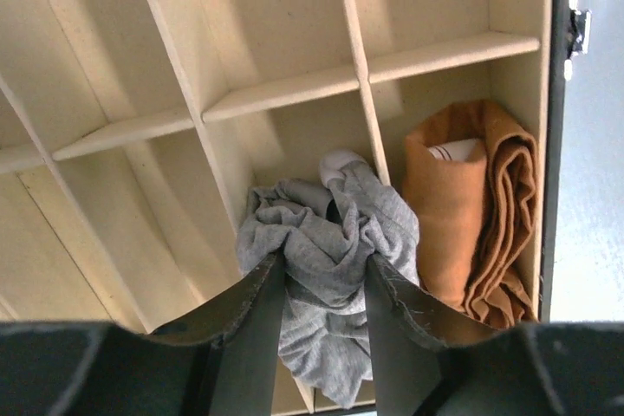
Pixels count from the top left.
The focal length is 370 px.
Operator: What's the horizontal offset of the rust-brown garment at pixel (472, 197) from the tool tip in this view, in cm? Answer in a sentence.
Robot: To line the gripper up with the rust-brown garment at pixel (472, 197), it needs to move 5.3 cm right.
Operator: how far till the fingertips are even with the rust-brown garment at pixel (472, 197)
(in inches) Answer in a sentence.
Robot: Along the tool axis, the rust-brown garment at pixel (472, 197) sits beyond the tool tip by 0.3 in.
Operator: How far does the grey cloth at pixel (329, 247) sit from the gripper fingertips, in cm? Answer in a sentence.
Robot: The gap between the jaw tips and the grey cloth at pixel (329, 247) is about 1.7 cm.
